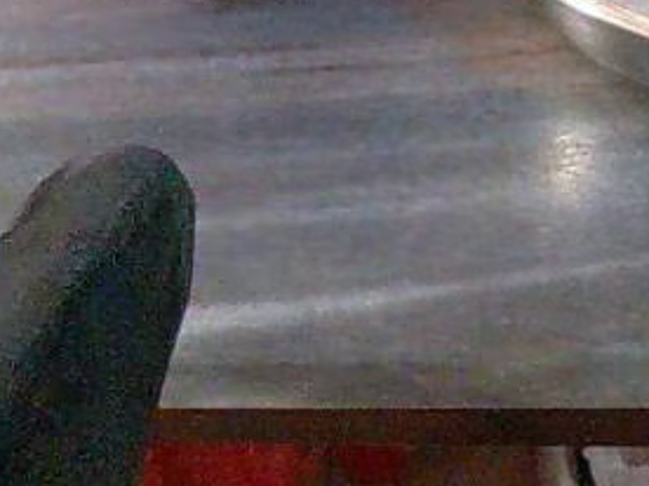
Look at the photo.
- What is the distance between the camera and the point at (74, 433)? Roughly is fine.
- Roughly 7 centimetres.
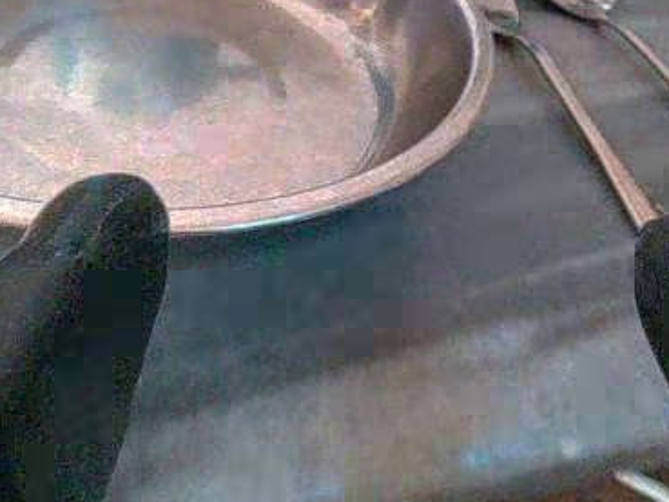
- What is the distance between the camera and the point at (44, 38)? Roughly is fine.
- Roughly 18 centimetres.
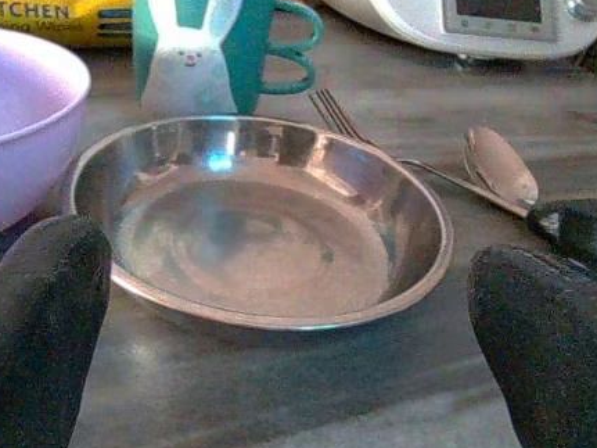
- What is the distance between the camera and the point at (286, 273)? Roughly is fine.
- Roughly 24 centimetres.
